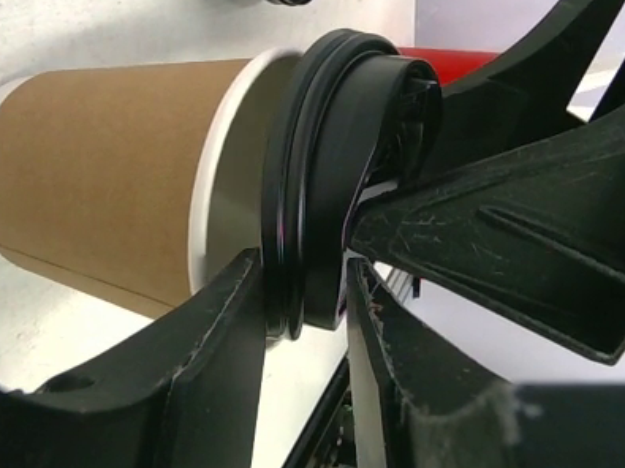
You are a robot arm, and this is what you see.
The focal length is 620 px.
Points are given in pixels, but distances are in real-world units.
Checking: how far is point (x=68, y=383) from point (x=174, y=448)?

0.7 inches

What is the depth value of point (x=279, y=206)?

5.3 inches

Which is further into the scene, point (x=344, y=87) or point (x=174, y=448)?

Point (x=344, y=87)

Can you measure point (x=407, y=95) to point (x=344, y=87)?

0.8 inches

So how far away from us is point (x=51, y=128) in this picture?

6.5 inches

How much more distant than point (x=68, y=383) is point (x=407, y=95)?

3.1 inches

